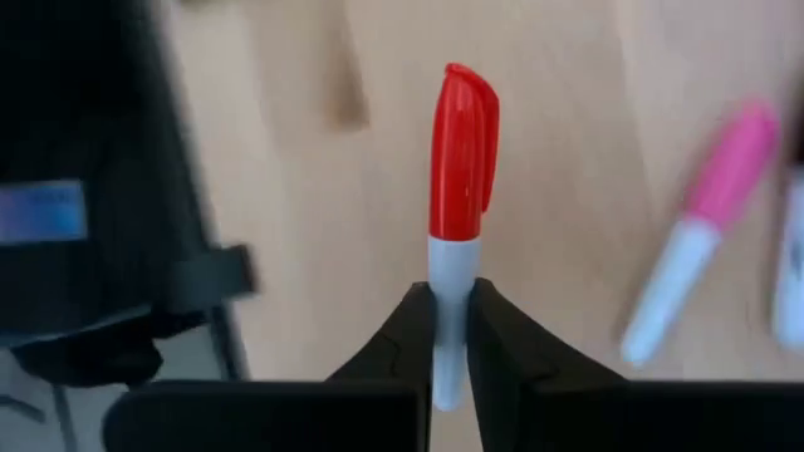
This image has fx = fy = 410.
Question: From end to end, how long is the pink marker at x=746, y=146? Answer in a sentence.
Answer: The object referred to as the pink marker at x=746, y=146 is roughly 8.8 cm long.

Question: depth from camera for the red-capped marker at x=467, y=111
Answer in a sentence.
Answer: Along the camera's viewing axis, the red-capped marker at x=467, y=111 is 8.2 cm out.

Question: what's the real distance the red-capped marker at x=467, y=111 to the pink marker at x=746, y=146
Answer in a sentence.
Answer: The real-world distance between the red-capped marker at x=467, y=111 and the pink marker at x=746, y=146 is approximately 9.3 cm.

Question: Estimate how far from the lens the pink marker at x=746, y=146 is. Answer in a sentence.
Answer: In camera coordinates, the pink marker at x=746, y=146 has a depth of 11.7 cm.

